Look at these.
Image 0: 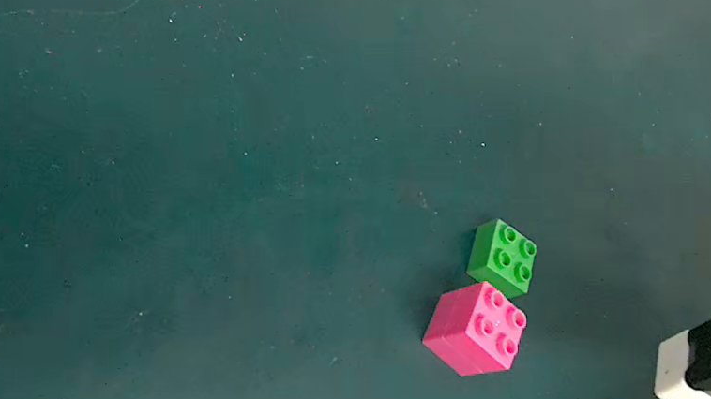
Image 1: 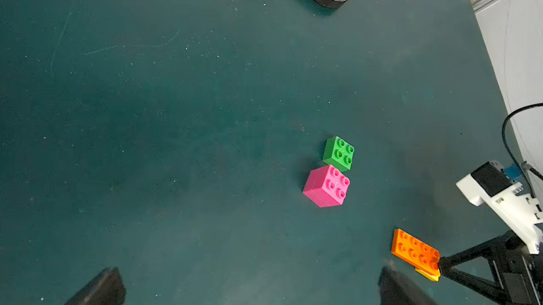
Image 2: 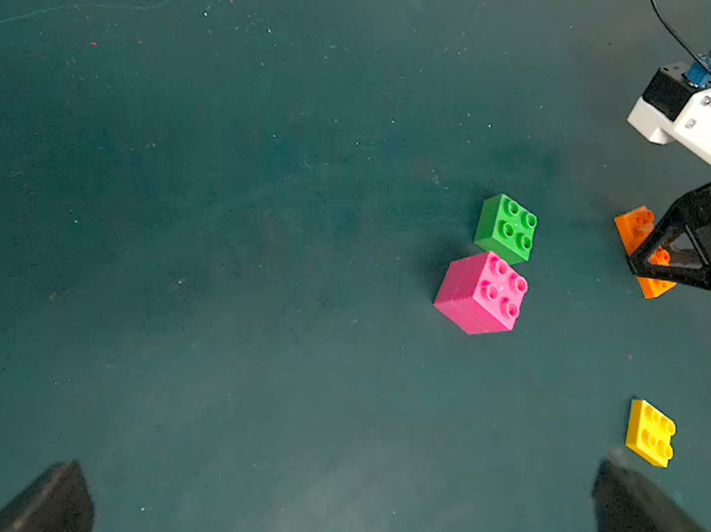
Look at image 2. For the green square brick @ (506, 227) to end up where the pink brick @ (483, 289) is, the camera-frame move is 0.025 m left, 0.029 m down and 0.046 m back.
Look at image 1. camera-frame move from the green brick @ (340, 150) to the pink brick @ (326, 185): 0.029 m left, 0.032 m down and 0.045 m back
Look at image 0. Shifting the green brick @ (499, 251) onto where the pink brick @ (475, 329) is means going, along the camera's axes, 0.025 m left, 0.033 m down and 0.046 m back.
